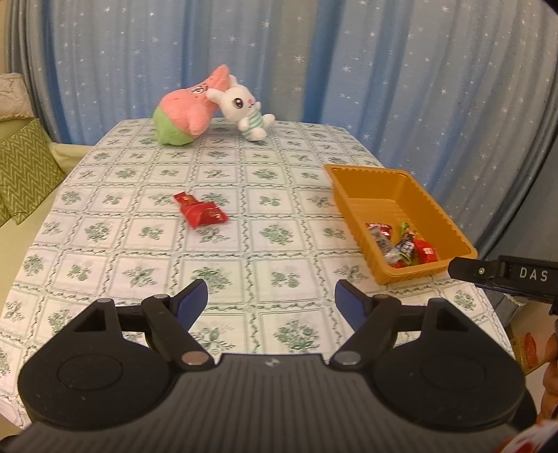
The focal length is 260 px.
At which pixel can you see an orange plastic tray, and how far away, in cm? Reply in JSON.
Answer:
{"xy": [432, 208], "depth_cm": 43.5}

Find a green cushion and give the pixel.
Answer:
(24, 171)

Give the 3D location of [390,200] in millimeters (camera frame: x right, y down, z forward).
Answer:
(262, -45, 536)

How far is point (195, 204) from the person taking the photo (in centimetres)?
42.3

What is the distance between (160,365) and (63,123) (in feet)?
4.93

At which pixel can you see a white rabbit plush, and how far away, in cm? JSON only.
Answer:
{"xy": [246, 108], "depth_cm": 60.3}

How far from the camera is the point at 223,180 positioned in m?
0.50

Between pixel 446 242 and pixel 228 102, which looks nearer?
pixel 446 242

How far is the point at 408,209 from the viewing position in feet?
1.63

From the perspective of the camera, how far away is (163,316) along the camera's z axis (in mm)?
80

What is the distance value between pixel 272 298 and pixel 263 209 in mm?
178

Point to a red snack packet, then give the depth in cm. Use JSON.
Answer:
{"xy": [199, 209], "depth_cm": 38.4}

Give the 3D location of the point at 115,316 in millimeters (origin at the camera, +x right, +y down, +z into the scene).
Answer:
(-54, 34, 75)

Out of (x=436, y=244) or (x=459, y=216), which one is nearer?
(x=436, y=244)

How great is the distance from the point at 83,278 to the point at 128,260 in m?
0.08

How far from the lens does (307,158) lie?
620 mm

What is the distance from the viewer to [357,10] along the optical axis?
2.028 ft

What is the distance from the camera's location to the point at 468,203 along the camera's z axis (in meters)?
1.03

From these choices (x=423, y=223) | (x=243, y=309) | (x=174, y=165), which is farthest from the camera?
(x=174, y=165)

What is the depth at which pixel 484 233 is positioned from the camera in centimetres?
101.3

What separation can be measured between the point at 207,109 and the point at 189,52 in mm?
468
